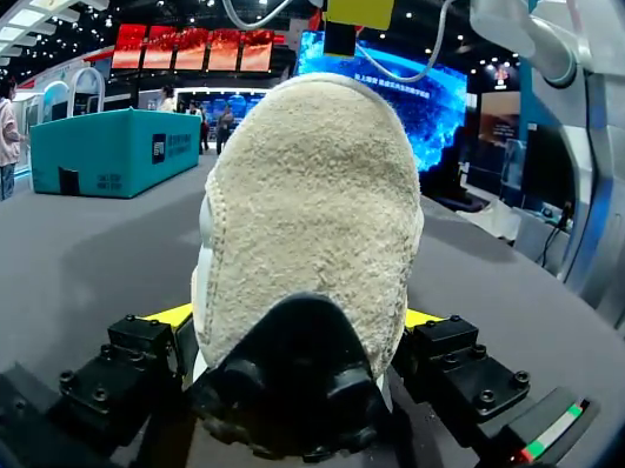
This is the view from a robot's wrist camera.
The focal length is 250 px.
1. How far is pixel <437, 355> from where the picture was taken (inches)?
roughly 3 in
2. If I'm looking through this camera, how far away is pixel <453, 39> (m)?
roughly 3.86 m
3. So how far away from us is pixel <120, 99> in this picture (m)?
roughly 4.06 m
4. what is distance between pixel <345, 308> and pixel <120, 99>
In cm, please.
roughly 697 cm
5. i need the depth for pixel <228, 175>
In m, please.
roughly 0.06 m
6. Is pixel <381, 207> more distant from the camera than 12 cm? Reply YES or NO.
NO
